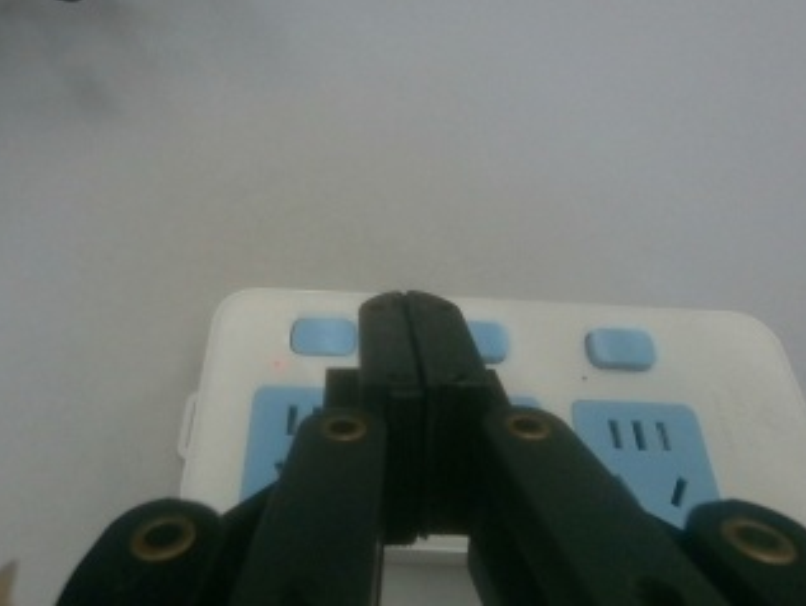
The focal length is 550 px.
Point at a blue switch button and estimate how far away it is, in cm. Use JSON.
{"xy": [619, 347], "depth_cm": 15.5}
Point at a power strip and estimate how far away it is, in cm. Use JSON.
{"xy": [667, 383], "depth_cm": 15.2}
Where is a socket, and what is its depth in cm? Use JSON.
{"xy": [642, 436], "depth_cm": 14.4}
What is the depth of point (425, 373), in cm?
8.3
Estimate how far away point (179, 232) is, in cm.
20.8
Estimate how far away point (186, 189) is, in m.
0.218
